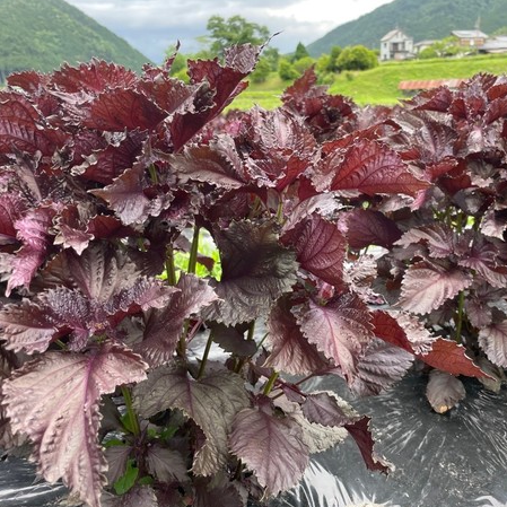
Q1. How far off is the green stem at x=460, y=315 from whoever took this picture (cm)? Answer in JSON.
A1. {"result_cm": 125}

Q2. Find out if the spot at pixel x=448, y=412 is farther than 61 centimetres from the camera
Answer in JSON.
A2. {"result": true}

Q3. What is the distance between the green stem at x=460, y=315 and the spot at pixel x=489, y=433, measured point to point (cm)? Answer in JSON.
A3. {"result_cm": 20}

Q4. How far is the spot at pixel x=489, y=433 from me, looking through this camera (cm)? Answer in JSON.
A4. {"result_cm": 123}

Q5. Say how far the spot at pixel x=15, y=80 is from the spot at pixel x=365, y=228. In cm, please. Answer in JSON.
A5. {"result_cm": 63}

